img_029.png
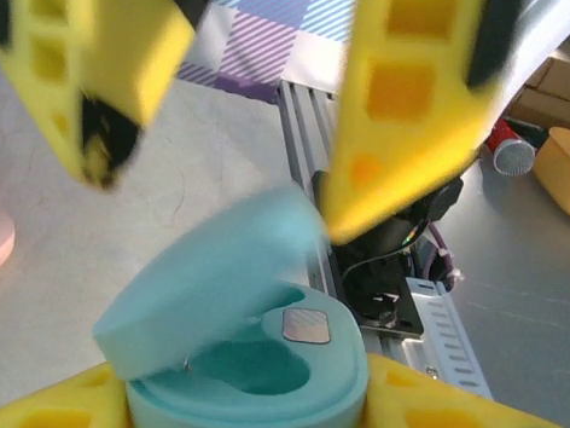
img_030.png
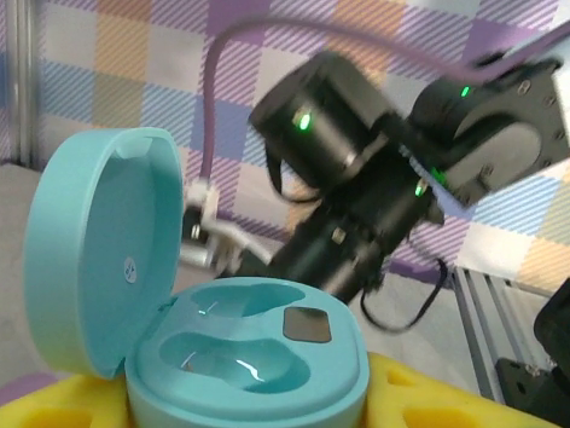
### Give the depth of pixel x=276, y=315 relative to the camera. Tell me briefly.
Maybe 9 centimeters.

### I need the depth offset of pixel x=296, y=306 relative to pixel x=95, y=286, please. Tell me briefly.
Just about 2 centimeters.

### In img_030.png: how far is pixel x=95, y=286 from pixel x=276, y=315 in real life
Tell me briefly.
Around 3 centimeters.

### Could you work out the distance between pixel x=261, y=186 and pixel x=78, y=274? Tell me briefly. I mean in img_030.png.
Best guess: 70 centimeters.

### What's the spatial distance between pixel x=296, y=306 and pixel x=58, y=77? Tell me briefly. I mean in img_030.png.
79 centimeters or so.

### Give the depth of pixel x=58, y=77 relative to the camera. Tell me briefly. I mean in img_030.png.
74 centimeters.

